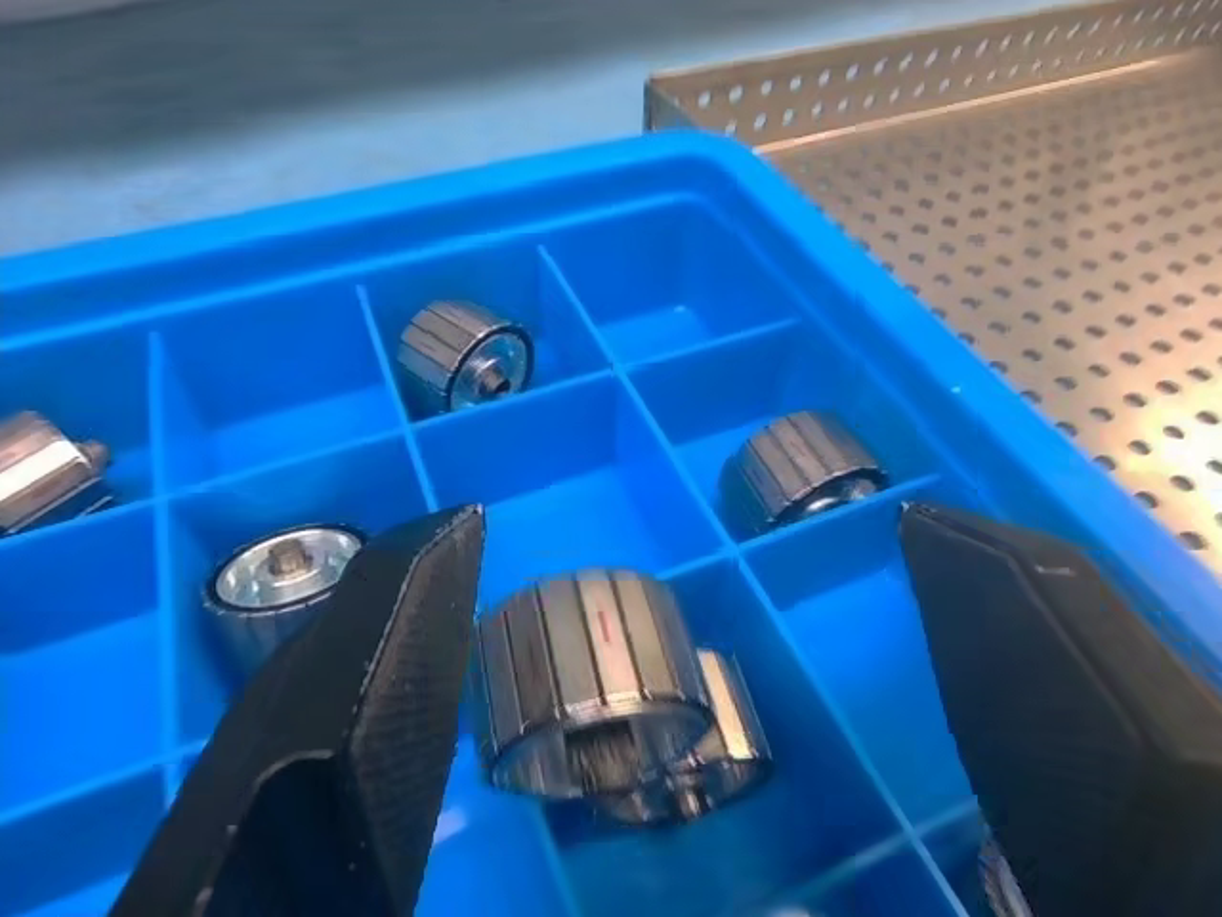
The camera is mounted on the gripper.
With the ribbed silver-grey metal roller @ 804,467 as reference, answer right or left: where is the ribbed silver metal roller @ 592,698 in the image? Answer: left
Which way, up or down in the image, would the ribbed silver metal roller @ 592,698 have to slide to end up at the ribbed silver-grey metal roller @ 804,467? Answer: up
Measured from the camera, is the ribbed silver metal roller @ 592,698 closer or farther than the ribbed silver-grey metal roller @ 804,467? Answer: closer
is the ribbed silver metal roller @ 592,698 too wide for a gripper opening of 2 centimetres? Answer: yes
